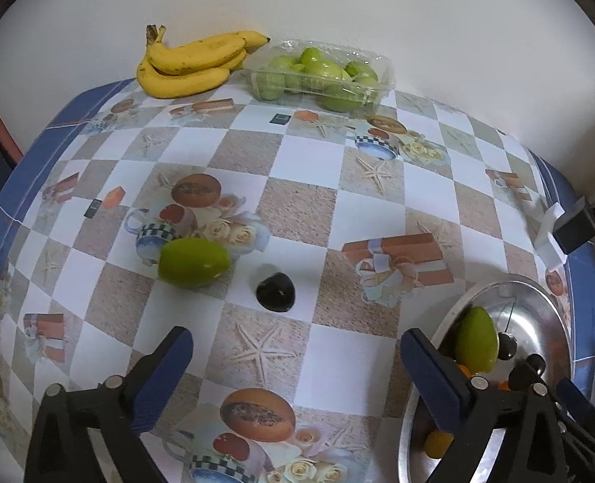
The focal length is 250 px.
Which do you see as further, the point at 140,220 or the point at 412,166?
the point at 412,166

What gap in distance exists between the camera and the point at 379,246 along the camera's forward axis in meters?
0.203

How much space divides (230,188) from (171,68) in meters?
0.248

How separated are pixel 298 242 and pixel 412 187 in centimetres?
13.3

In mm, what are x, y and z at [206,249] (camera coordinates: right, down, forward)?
(-64, 5, 168)

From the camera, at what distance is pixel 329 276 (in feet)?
0.625

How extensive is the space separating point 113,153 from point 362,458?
0.419 m

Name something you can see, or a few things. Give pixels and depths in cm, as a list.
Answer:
- loose dark cherry (275, 292): 16.3 cm
- desk (302, 180): 23.1 cm
- loose green fruit (194, 262): 16.1 cm
- bananas (191, 63): 27.2 cm

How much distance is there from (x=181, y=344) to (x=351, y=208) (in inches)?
6.92

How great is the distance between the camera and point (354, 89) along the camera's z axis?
250 mm

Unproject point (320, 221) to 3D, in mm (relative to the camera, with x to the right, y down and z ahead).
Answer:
(19, -17, 212)

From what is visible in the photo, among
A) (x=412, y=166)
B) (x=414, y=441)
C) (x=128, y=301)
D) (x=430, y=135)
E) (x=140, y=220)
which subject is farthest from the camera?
(x=430, y=135)

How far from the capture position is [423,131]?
0.932 ft

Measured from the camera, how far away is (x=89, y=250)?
0.631ft

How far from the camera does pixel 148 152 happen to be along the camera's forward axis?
250 millimetres

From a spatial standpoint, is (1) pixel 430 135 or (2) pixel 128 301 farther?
(1) pixel 430 135

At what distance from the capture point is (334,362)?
16.2 cm

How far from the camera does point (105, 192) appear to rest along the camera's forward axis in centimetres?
22.4
